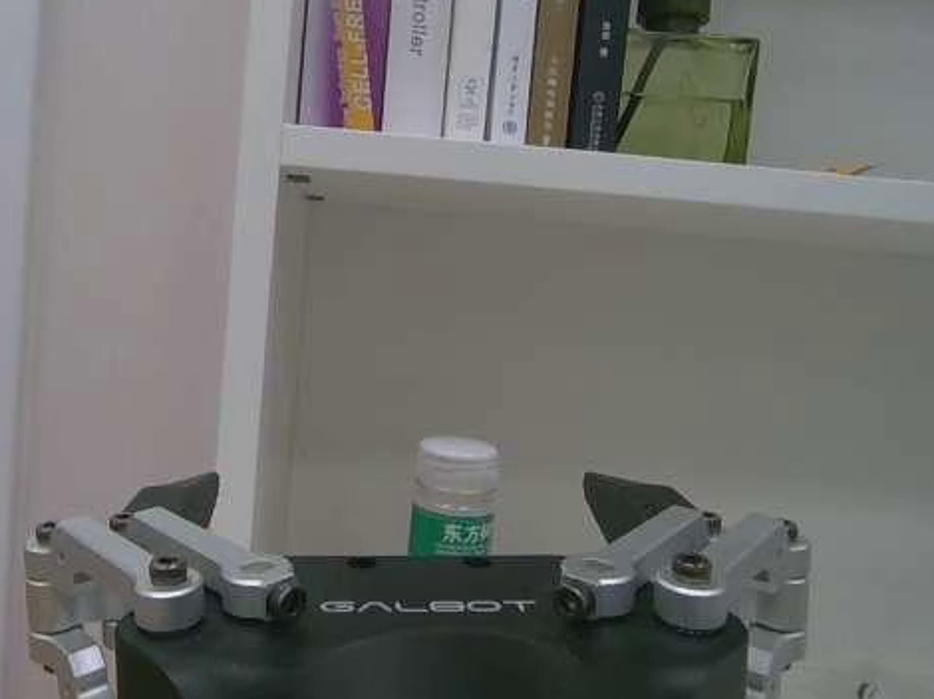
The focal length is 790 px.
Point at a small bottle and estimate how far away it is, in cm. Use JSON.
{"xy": [460, 471], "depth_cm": 36.7}
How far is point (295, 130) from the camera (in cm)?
33.6
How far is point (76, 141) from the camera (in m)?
0.58
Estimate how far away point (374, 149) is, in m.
0.34
